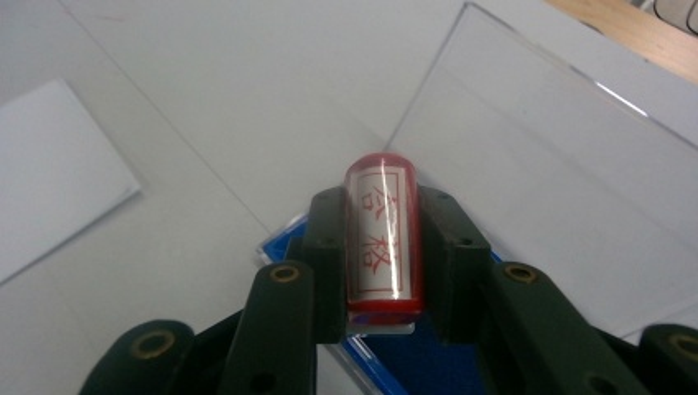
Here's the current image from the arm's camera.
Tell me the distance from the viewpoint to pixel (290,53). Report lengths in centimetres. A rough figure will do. 25cm or so.
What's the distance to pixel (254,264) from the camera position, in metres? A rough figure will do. Somewhere near 0.18m.
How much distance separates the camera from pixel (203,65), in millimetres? About 242mm from the camera.
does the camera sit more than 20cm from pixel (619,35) Yes.
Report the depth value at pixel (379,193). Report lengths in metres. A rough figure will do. Approximately 0.10m.
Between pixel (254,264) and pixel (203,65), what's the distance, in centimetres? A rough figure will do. ~15cm
